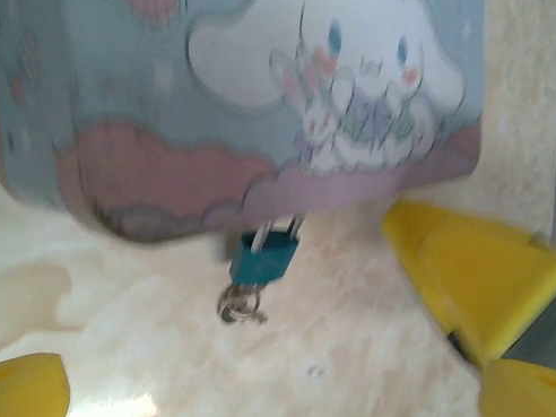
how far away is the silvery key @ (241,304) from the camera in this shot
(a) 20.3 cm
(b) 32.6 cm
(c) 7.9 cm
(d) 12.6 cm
a
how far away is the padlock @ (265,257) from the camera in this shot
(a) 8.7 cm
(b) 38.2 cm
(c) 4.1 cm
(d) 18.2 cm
d
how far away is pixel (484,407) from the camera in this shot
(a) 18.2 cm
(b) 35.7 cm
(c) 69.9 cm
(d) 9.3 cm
d
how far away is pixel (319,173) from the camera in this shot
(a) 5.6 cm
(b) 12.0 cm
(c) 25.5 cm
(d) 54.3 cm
b
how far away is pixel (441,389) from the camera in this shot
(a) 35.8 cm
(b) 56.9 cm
a
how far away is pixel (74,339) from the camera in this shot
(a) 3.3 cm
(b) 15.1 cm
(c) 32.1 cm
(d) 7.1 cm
b
